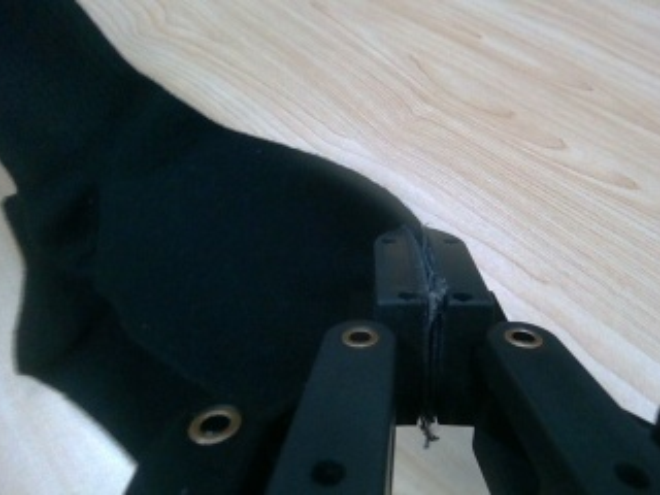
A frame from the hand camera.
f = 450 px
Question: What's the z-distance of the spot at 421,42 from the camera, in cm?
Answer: 35.5 centimeters

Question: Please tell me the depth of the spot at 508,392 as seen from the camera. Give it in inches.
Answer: 2.4 inches

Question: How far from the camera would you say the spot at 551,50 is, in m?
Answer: 0.335 meters

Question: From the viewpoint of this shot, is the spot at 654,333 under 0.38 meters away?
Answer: yep

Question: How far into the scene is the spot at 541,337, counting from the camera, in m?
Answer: 0.069 meters

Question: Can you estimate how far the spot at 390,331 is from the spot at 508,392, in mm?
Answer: 21 millimeters

